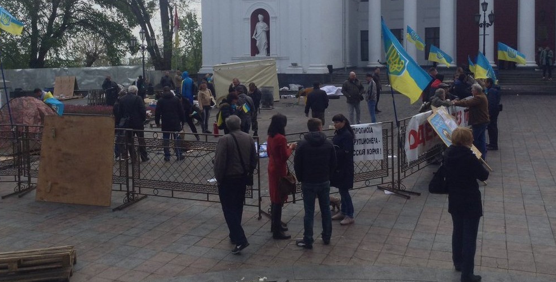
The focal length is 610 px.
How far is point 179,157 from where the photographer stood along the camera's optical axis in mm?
9512

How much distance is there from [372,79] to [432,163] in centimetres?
739

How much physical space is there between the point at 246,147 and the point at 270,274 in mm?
1613

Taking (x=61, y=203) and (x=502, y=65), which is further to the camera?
(x=502, y=65)

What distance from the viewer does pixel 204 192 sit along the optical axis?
9.21 m

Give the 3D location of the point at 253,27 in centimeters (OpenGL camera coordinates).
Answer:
(-148, 693, -3742)

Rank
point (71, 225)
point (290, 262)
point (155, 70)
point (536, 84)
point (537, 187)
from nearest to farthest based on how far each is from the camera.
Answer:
point (290, 262) < point (71, 225) < point (537, 187) < point (536, 84) < point (155, 70)

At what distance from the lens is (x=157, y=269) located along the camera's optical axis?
7.01 m

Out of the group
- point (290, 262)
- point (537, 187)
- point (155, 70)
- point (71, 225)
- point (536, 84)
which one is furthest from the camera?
point (155, 70)

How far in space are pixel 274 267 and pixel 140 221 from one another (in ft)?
9.30

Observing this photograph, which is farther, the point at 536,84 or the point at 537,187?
the point at 536,84

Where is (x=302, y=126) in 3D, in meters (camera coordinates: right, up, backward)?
(0.77, 0.46, -19.44)

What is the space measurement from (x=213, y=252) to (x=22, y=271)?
2200 millimetres

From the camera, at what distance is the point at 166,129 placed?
1366 cm

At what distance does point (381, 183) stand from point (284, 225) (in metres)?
2.74

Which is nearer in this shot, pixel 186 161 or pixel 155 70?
pixel 186 161

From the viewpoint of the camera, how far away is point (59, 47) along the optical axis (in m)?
41.6

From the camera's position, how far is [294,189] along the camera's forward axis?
25.7ft

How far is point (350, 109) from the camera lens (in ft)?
58.1

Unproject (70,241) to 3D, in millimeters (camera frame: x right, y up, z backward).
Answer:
(-2749, -1327, -8085)

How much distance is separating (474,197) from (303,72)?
3026 cm

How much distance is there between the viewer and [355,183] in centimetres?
1067

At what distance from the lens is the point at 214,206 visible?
9689 mm
